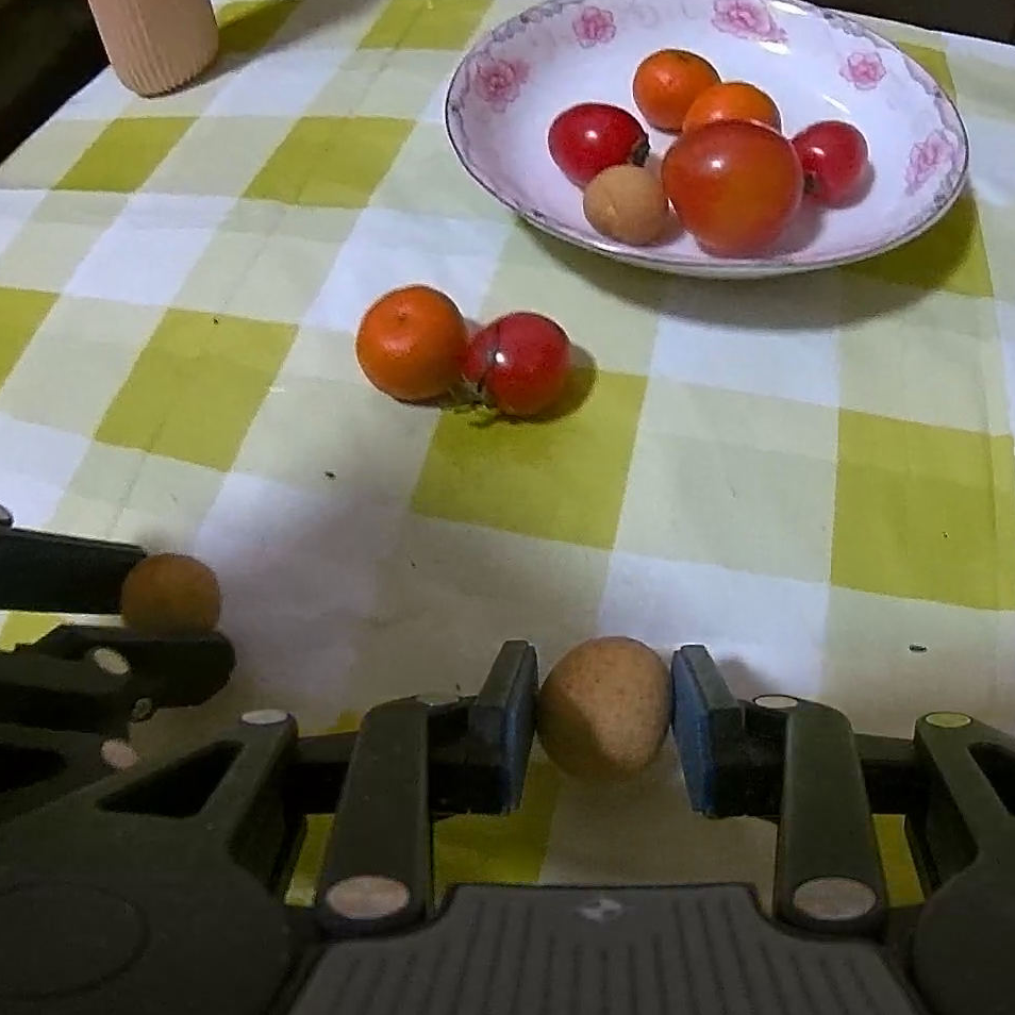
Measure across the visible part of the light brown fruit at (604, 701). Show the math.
Real size: about 2.5 cm
Opposite edges: (604, 637), (604, 781)
Apparent size = 781 - 637 = 144 px
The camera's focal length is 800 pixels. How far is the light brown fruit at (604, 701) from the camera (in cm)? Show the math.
Distance = focal length * real size / apparent size = 800 * 2.5 / 144 = 13.9 cm
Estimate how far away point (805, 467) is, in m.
0.210
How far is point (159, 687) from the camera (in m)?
0.130
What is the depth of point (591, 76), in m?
0.286
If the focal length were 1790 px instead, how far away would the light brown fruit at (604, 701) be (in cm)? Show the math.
Distance = focal length * real size / apparent size = 1790 * 2.5 / 144 = 31.1 cm
